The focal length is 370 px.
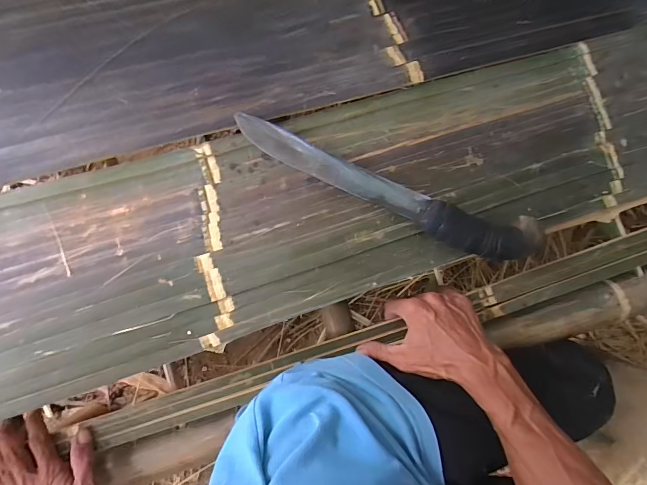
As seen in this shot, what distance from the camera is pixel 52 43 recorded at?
0.399 meters

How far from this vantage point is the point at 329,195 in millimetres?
424

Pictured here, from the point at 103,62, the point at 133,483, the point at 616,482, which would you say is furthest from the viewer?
the point at 616,482

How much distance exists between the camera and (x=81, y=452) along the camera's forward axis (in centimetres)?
43.0

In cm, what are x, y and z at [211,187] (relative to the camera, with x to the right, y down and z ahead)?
(-12.6, -6.2, 41.4)

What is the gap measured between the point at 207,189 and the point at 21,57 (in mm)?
240

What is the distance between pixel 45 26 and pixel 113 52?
0.240 feet

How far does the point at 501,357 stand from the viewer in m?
0.374

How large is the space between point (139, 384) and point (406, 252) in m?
0.710

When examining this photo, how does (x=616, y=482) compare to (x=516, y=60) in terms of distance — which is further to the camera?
(x=616, y=482)

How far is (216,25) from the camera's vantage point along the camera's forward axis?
0.431 m

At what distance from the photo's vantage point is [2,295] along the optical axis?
0.366 meters

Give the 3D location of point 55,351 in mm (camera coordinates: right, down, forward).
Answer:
(-266, 108, 364)

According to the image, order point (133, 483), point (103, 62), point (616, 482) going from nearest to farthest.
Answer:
point (103, 62) → point (133, 483) → point (616, 482)

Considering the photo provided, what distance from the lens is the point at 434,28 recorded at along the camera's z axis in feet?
1.509

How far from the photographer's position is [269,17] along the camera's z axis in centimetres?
43.8

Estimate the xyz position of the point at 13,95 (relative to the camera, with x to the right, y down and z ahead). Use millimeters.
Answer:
(-331, -157, 391)

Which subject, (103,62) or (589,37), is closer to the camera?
(103,62)

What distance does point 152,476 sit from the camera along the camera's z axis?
46.8cm

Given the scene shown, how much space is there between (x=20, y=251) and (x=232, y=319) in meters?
0.227

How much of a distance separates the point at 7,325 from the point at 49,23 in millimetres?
324

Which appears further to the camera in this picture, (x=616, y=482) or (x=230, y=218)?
(x=616, y=482)

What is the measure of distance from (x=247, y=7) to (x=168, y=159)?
0.207 meters
